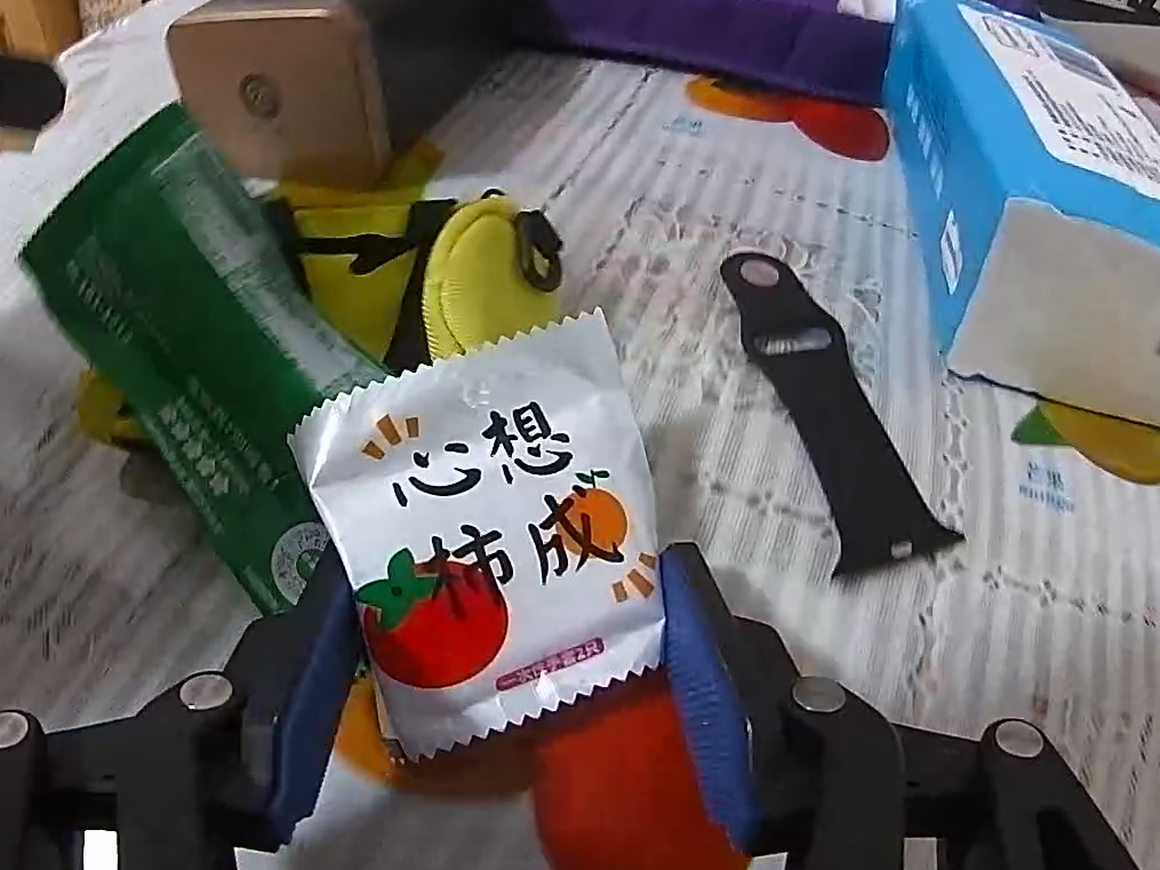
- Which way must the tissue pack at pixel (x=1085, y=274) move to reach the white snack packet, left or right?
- left
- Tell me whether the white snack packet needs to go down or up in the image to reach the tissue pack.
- up
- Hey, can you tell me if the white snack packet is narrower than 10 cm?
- yes
